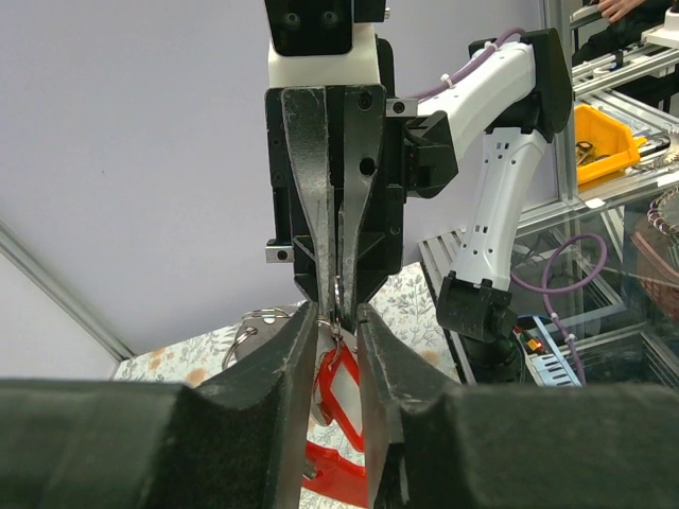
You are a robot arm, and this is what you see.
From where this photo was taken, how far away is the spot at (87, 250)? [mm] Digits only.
815
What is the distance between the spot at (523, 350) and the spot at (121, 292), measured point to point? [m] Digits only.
0.789
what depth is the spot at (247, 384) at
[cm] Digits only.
7.7
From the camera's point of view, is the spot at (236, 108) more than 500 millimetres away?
Yes
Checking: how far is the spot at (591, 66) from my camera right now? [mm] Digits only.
1180
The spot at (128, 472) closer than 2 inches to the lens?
Yes
